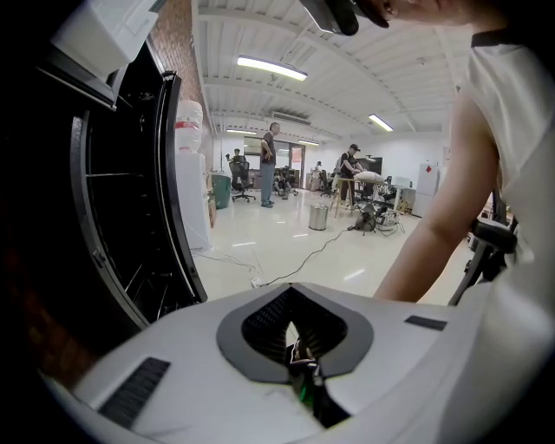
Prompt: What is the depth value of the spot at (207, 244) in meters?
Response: Roughly 1.12 m

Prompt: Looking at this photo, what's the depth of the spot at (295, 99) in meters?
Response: Roughly 2.81 m

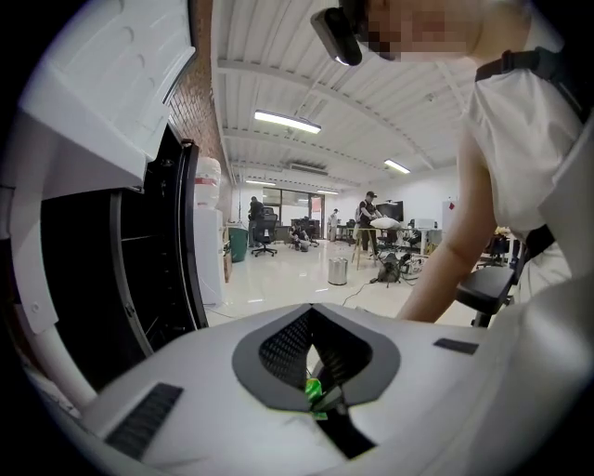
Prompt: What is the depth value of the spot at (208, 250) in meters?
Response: Roughly 1.04 m

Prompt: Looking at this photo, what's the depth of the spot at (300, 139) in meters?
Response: Roughly 3.14 m

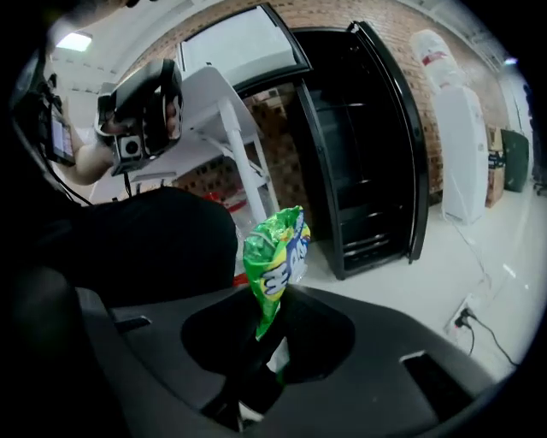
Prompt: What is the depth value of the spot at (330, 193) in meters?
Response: Roughly 0.38 m

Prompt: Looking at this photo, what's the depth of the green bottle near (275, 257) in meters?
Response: Roughly 0.08 m

